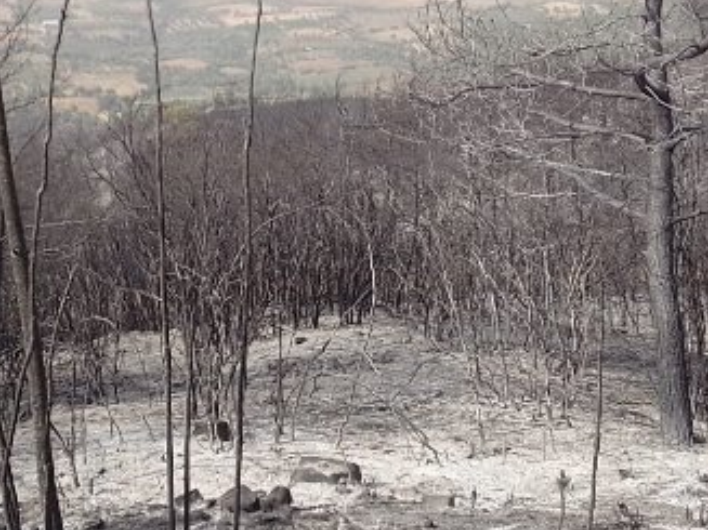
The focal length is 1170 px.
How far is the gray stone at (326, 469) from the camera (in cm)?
585.5
